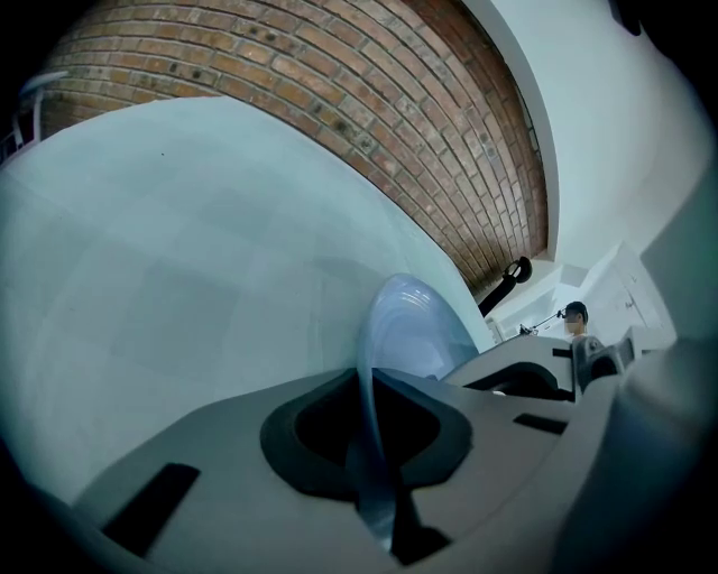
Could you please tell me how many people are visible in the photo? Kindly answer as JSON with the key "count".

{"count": 1}

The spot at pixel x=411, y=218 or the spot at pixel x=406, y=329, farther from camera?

the spot at pixel x=411, y=218

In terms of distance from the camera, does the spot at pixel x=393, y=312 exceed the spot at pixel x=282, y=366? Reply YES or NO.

YES

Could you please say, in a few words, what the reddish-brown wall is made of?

Bricks

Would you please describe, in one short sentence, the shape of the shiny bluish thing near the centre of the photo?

It has a rounded, oval-like outline.

